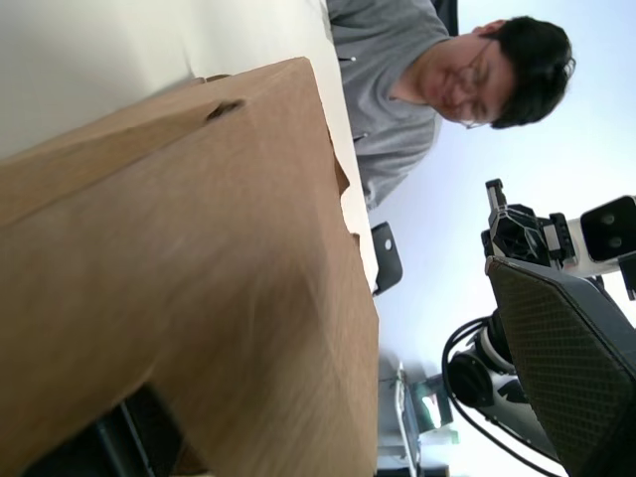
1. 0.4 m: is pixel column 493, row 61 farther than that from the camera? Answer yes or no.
yes
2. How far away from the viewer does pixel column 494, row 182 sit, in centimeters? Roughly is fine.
32 cm
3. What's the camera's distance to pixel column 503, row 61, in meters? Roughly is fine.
0.73 m
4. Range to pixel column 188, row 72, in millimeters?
191 mm
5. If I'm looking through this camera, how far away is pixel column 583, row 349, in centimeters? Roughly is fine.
6 cm
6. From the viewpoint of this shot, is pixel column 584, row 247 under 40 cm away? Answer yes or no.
yes
